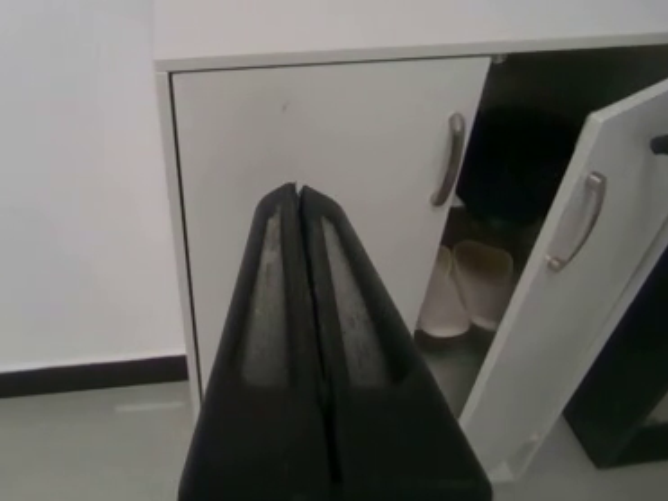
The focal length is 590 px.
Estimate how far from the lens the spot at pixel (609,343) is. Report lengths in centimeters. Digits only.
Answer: 111
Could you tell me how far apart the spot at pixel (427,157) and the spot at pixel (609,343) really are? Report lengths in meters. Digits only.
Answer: 0.71
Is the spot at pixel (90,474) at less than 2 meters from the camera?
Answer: yes
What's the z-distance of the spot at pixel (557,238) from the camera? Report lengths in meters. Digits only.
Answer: 0.56
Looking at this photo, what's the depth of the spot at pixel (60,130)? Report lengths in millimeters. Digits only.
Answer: 782
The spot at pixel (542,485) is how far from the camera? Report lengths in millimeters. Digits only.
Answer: 1190
